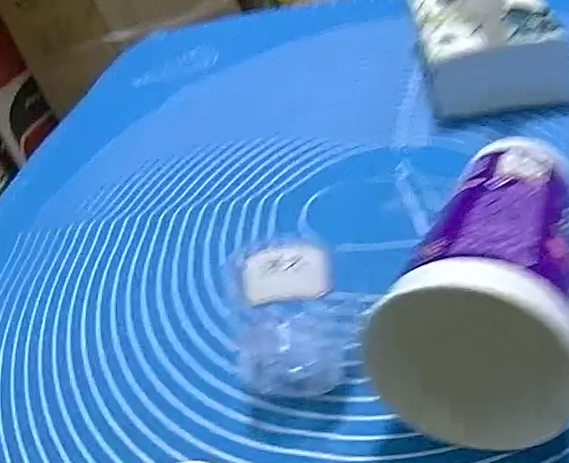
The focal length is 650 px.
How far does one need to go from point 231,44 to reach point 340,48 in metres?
0.126

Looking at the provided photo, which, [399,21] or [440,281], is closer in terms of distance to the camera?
[440,281]

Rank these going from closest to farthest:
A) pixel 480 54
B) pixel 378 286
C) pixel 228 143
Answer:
pixel 378 286
pixel 480 54
pixel 228 143

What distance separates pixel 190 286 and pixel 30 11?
3.072 feet

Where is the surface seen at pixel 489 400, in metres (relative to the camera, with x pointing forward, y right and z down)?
(0.216, 0.071, 0.056)

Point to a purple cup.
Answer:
(494, 281)

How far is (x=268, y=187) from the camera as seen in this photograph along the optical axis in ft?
1.336

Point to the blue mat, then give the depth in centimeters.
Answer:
(130, 308), 36.1 centimeters

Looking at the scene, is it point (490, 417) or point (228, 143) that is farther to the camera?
point (228, 143)

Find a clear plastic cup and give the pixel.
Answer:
(285, 317)

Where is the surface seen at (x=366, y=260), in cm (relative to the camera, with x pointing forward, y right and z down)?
(33.3, 4.1, 1.4)

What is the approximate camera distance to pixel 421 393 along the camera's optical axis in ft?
0.744

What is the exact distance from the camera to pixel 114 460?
0.921 ft

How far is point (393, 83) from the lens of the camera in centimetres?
46.7

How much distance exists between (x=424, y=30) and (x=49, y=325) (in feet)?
0.969

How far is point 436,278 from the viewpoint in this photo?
0.657ft

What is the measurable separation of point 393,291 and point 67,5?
1.014 metres

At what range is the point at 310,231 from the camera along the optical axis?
1.192 feet

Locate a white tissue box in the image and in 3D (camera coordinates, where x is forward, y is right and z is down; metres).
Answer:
(490, 42), at (0.373, 0.120, -0.117)

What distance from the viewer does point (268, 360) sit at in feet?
0.861

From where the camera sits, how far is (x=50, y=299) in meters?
0.393
